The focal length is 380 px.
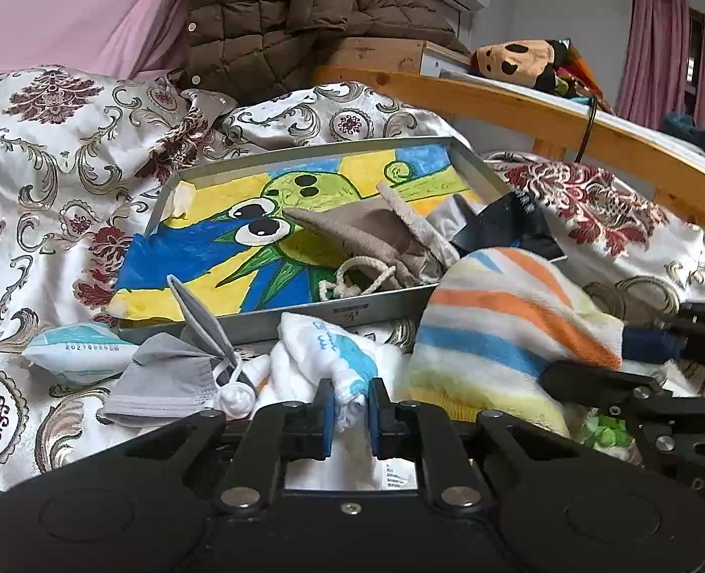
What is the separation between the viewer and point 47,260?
0.29 meters

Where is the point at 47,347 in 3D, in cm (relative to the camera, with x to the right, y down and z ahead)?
(-17.5, 3.3, 16.1)

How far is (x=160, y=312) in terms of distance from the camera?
0.25 meters

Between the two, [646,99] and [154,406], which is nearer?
[154,406]

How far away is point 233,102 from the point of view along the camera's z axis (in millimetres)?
689

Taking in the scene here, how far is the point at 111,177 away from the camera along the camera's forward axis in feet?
1.36

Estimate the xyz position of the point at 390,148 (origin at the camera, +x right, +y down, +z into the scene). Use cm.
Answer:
(4.8, -17.4, 45.2)

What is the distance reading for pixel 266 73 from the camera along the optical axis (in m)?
0.67

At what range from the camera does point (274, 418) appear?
9.1cm

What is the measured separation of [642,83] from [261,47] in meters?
2.63

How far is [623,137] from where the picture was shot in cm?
37.9

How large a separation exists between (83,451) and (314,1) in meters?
0.76

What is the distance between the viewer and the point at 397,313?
267mm

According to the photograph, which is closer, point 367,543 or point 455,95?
point 367,543

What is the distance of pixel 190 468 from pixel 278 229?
1.043 ft

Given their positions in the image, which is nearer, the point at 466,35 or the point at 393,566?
the point at 393,566

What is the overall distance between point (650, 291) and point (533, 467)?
1.028 ft

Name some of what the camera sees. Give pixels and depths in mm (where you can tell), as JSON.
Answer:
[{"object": "rumpled satin damask bedspread", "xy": [45, 163], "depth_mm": 340}, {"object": "white cloth", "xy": [327, 348]}, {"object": "plush toy", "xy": [518, 60], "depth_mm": 566}]
